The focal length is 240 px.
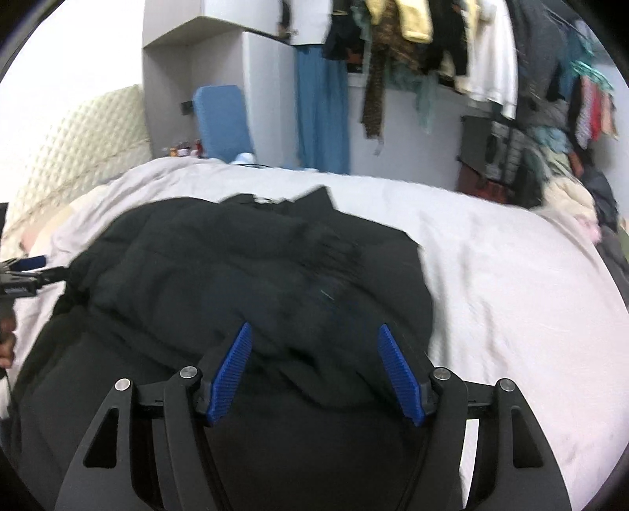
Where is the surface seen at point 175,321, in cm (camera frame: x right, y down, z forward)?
(-10.2, 4.3, 15.6)

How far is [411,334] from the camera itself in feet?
0.512

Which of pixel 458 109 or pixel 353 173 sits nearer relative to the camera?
pixel 458 109

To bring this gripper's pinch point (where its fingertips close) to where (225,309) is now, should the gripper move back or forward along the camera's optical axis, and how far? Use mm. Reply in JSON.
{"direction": "forward", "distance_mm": 30}

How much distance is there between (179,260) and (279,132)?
5.455 feet

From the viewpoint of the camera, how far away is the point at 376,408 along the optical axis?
0.125 metres

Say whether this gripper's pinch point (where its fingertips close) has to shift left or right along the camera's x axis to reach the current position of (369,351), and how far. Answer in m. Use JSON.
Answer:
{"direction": "right", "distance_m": 0.035}

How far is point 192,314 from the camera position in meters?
0.159

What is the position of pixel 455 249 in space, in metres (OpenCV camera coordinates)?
(0.259, -0.025, 0.380)

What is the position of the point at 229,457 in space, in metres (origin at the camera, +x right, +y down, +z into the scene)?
(-0.052, 0.123, 0.109)

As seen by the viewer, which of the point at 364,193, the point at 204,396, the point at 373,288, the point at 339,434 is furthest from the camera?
the point at 364,193

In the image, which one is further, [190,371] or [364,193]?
[364,193]

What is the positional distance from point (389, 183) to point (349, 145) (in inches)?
59.76

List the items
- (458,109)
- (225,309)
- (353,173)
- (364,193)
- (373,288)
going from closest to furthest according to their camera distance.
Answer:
(225,309) < (373,288) < (364,193) < (458,109) < (353,173)

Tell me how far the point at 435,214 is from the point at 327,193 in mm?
255

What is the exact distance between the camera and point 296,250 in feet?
0.641

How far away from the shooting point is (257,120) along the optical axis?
124.9 centimetres

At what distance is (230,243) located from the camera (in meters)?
0.196

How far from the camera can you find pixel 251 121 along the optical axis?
3.905ft

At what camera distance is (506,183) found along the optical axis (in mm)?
1158

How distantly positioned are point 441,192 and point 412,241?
409 mm

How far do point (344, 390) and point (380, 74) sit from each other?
1.303 meters

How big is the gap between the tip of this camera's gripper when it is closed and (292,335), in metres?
0.026

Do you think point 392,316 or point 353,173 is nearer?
point 392,316

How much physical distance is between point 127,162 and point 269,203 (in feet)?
3.382

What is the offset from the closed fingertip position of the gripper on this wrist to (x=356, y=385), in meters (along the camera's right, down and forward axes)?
(0.026, 0.039, 0.004)

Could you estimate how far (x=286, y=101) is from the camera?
1.508m
